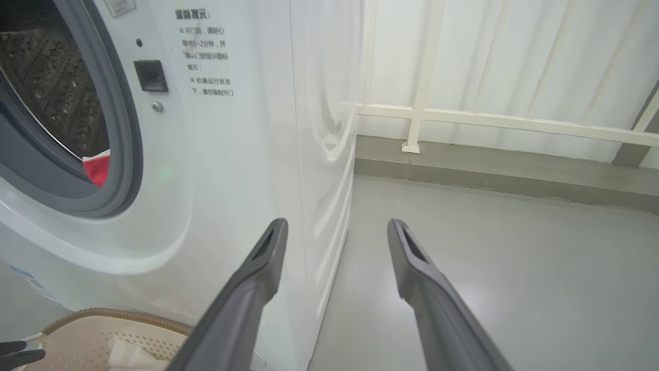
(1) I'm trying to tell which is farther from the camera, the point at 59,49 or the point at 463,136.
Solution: The point at 463,136
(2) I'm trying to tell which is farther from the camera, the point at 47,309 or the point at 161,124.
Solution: The point at 47,309
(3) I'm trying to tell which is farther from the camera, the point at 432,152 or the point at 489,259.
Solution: The point at 432,152
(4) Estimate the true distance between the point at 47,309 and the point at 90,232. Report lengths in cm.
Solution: About 42.1 cm
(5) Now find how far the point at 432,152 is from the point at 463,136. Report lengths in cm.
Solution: About 17.4 cm
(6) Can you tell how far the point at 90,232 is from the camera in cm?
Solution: About 31.6 cm
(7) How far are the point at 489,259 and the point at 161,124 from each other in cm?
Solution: About 75.0 cm
